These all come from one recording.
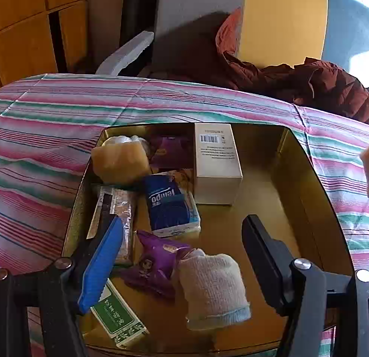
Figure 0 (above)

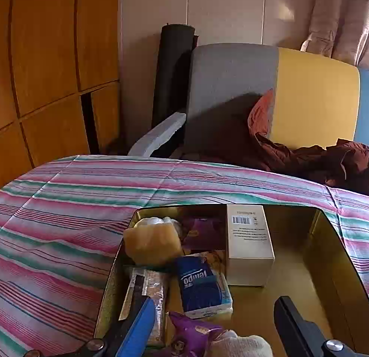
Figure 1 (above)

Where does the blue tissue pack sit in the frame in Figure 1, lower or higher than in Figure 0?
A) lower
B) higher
A)
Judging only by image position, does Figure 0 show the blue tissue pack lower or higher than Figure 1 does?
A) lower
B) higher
B)
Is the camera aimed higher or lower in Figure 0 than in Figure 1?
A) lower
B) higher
A)
